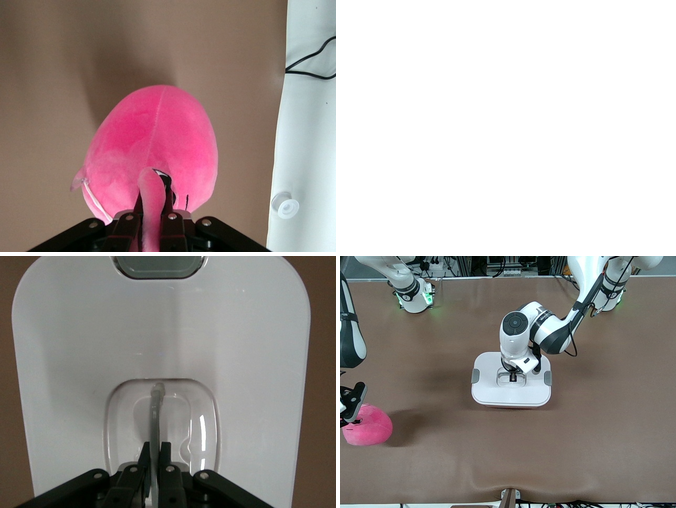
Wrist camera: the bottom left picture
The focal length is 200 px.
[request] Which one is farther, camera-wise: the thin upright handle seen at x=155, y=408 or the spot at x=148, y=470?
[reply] thin upright handle seen at x=155, y=408
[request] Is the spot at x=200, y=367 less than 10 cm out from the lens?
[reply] No.
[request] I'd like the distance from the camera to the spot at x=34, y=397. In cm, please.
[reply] 17.7
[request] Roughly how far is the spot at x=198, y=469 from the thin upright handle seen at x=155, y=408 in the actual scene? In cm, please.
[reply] 6.9
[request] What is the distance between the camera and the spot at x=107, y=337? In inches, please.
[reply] 6.2
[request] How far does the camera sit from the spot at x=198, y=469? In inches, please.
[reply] 7.0
